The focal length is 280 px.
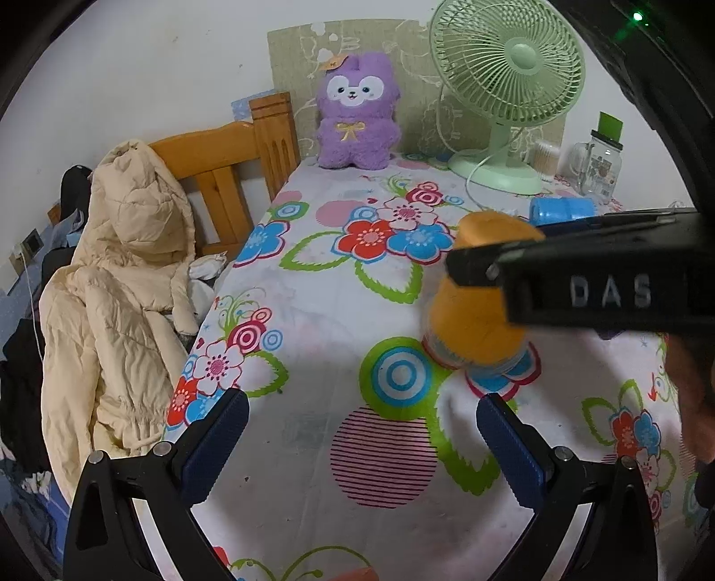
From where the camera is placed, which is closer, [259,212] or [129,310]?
[129,310]

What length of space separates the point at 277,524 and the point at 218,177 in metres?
0.599

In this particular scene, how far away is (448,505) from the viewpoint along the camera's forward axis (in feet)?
0.366

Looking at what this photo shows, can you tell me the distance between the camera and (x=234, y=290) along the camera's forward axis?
0.227 m

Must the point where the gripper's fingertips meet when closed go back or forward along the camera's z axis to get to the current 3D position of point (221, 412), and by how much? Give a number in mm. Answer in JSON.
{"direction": "back", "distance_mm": 43}

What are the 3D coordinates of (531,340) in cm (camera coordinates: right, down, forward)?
(12.6, 2.1, 17.5)

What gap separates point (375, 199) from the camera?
327 millimetres

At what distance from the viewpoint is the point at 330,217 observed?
0.299 metres

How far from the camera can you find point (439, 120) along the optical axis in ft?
1.373

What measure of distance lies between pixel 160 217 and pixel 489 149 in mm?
595

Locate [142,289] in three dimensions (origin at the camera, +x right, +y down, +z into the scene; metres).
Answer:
(-0.349, -0.036, 0.338)

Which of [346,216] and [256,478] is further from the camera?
[346,216]

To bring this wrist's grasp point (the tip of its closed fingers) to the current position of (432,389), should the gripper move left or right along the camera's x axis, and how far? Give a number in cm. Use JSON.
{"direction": "right", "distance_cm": 4.4}

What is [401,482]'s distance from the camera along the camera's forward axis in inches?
4.86

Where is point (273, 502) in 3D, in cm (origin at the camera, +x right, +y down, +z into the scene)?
(-4.6, 10.2, 11.6)

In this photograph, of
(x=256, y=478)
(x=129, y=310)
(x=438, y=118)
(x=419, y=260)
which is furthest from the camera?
(x=438, y=118)

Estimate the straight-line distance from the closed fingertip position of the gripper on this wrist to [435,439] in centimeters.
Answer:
5.6

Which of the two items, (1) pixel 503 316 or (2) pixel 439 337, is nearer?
(1) pixel 503 316

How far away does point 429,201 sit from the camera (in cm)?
32.0

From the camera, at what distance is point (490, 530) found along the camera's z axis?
9.7 cm

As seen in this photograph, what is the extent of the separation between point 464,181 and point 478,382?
0.335 metres

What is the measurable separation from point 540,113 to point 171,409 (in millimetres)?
512

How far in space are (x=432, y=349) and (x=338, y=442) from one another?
0.085 meters

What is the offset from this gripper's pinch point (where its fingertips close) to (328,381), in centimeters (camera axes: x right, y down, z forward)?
(-2.0, 0.8, 3.6)

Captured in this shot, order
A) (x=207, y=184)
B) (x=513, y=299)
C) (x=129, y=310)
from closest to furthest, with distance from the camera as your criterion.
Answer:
(x=513, y=299) < (x=129, y=310) < (x=207, y=184)

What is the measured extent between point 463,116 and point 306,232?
0.407m

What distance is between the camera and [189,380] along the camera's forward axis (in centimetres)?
16.7
